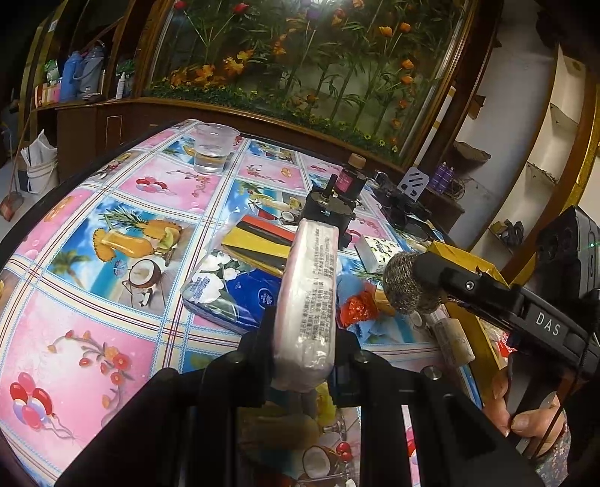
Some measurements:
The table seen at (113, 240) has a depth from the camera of 173 mm.
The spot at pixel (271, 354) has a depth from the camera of 77 mm.
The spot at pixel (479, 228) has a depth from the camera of 1328 mm.
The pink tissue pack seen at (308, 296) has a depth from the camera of 90 mm.
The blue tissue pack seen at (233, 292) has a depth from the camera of 164 mm.
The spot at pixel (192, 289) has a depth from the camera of 153 mm.
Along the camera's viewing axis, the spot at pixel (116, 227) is 185 mm out.
